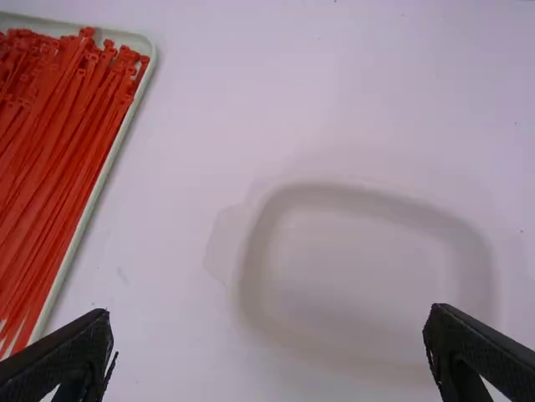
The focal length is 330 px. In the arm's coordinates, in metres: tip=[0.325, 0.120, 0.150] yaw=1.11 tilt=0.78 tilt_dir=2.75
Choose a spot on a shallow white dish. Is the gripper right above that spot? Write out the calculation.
Shallow white dish: at (359, 260)
Going straight down, the gripper lands at: (288, 320)
Error right in the picture ≈ 0.062 m
Error up in the picture ≈ 0.048 m
Picture right, in the arm's axes = (cos(yaw), sin(yaw)) = (cos(1.11), sin(1.11)) = (0.445, 0.896)
Picture up, in the arm's axes = (-sin(yaw), cos(yaw)) = (-0.896, 0.445)
Move = error right × picture right + error up × picture up = 0.062 × (0.445, 0.896) + 0.048 × (-0.896, 0.445) = (-0.015, 0.077) m
New position = tip + move = (0.325, 0.120) + (-0.015, 0.077) = (0.310, 0.197) m
Distance to move = √((-0.015)² + 0.077²) = 0.078 m
Lined up (within 0.02 m)? 0.078 ≥ 0.02, so no
